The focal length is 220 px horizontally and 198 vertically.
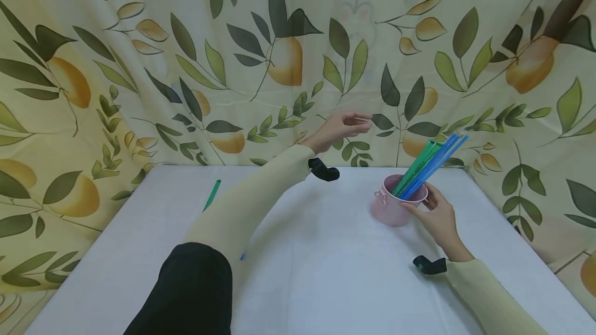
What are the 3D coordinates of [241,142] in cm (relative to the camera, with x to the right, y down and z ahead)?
(-13.8, -8.3, 65.5)

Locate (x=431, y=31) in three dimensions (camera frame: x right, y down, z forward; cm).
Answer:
(28.4, -30.0, 44.2)

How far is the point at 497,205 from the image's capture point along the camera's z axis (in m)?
0.568

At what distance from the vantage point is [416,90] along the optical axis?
0.532 metres

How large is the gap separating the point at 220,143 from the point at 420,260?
586 millimetres

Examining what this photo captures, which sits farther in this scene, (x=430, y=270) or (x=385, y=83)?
(x=385, y=83)

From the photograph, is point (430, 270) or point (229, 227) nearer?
point (229, 227)

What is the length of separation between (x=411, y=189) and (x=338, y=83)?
1.052 ft

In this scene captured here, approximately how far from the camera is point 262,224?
53.9 cm

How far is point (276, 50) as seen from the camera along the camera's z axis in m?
0.479

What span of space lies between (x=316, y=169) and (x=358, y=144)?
31.0 centimetres

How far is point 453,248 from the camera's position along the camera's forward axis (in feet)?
1.300

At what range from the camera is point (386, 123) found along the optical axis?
592 millimetres

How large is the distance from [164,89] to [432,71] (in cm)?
64.0

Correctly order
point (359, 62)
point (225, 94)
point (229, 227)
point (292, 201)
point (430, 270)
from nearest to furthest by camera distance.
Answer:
1. point (229, 227)
2. point (430, 270)
3. point (359, 62)
4. point (225, 94)
5. point (292, 201)

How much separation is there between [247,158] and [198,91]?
0.254 m

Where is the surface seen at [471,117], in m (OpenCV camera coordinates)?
(0.476, -0.145, 0.581)

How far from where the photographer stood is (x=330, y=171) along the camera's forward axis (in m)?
0.399

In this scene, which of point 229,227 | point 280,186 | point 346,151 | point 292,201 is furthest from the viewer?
point 346,151

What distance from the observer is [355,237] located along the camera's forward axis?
518 millimetres

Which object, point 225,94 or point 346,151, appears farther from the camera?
point 346,151

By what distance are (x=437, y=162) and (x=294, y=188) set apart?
350 millimetres

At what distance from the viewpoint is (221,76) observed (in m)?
0.512
